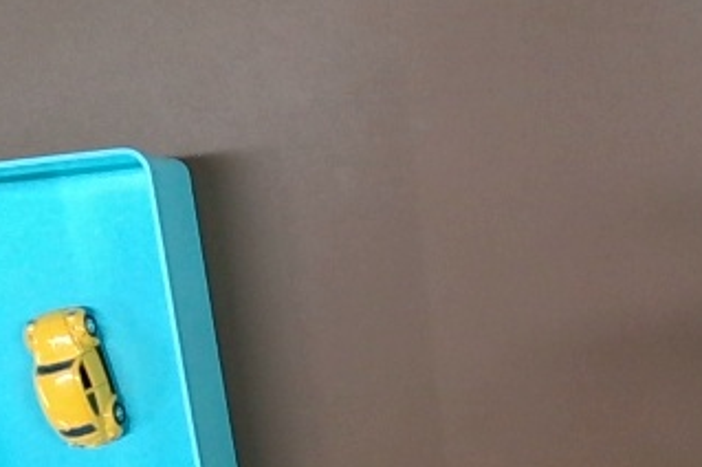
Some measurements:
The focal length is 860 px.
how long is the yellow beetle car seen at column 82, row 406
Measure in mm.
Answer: about 96 mm
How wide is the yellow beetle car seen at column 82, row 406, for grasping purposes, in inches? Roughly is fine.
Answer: about 2 in
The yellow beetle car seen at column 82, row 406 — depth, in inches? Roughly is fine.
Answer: about 23 in
